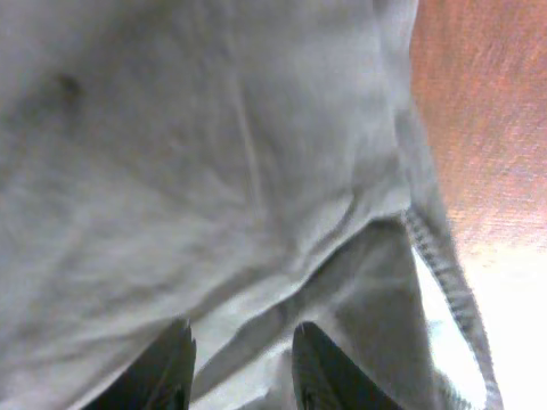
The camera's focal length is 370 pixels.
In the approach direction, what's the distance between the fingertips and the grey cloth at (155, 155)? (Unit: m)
~0.09 m
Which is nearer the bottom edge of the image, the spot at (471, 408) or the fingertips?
the spot at (471, 408)
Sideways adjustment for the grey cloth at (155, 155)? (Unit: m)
left 0.04 m
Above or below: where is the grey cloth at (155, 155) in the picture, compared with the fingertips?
above
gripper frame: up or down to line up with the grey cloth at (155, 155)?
up
